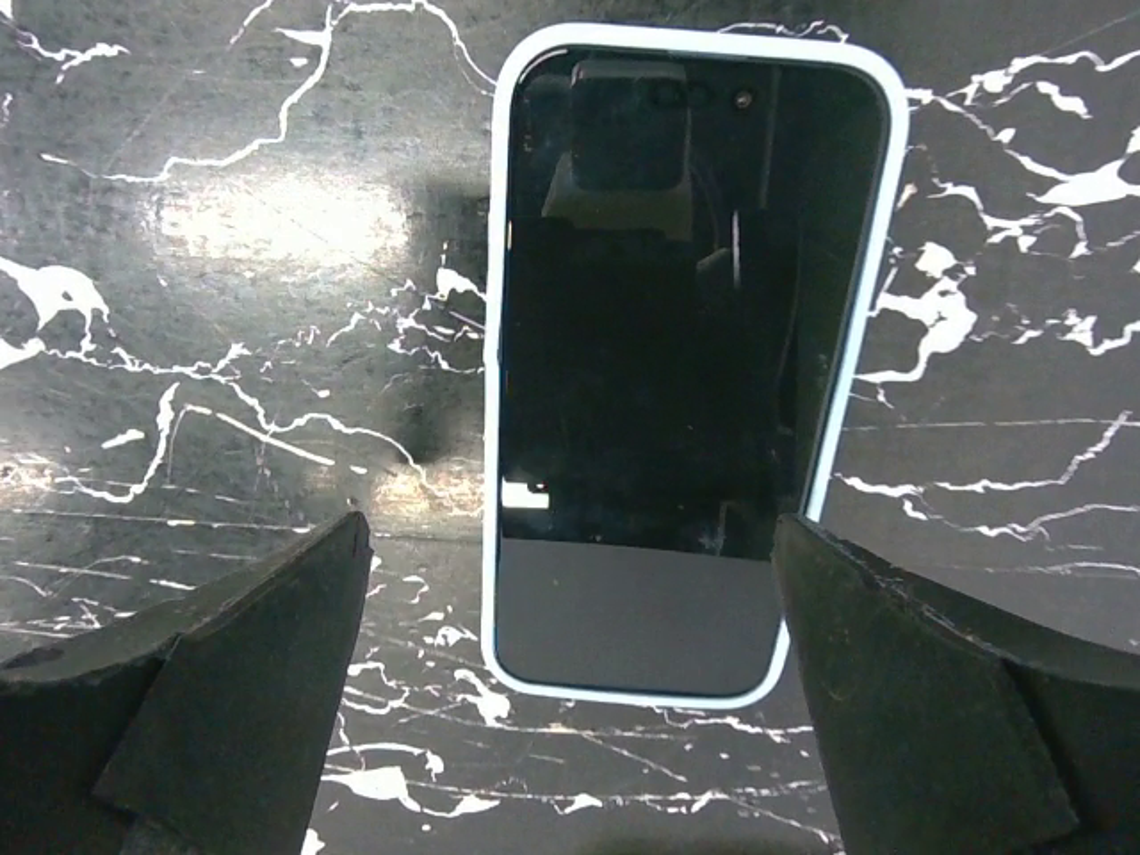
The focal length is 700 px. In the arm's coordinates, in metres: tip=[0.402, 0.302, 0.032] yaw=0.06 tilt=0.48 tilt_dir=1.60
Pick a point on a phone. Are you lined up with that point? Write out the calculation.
Phone: pixel (695, 186)
Spot straight below the gripper: (568, 499)
Offset right in the picture ≈ 0.025 m
Offset up in the picture ≈ 0.068 m
Picture right, in the arm's axes = (cos(yaw), sin(yaw)) = (cos(0.06), sin(0.06)) = (0.998, 0.060)
Picture up, in the arm's axes = (-sin(yaw), cos(yaw)) = (-0.060, 0.998)
Move = offset right * picture right + offset up * picture up = 0.025 * (0.998, 0.060) + 0.068 * (-0.060, 0.998) = (0.021, 0.069) m
Goal = tip + move = (0.402, 0.302) + (0.021, 0.069) = (0.423, 0.371) m
Distance to move = sqrt(0.021^2 + 0.069^2) = 0.072 m
Lined up (within 0.02 m)? 0.072 >= 0.02, so no
